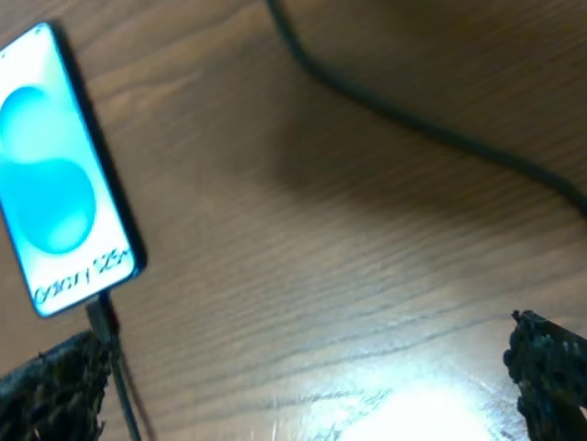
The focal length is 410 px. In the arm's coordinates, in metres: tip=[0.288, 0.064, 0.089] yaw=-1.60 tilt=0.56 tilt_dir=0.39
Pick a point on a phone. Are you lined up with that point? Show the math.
Phone: at (75, 242)
Where the gripper would land: (349, 305)
Offset right in the picture ≈ -0.148 m
Offset up in the picture ≈ 0.028 m
Picture right, in the arm's axes = (cos(yaw), sin(yaw)) = (cos(-1.60), sin(-1.60)) = (-0.029, -1.000)
Picture up, in the arm's axes = (-sin(yaw), cos(yaw)) = (1.000, -0.029)
Move = offset right × picture right + offset up × picture up = -0.148 × (-0.029, -1.000) + 0.028 × (1.000, -0.029) = (0.032, 0.147) m
Goal = tip + move = (0.288, 0.064) + (0.032, 0.147) = (0.320, 0.211) m
Length of the move = √(0.032² + 0.147²) = 0.150 m
Lined up (within 0.02 m)? 0.150 ≥ 0.02, so no
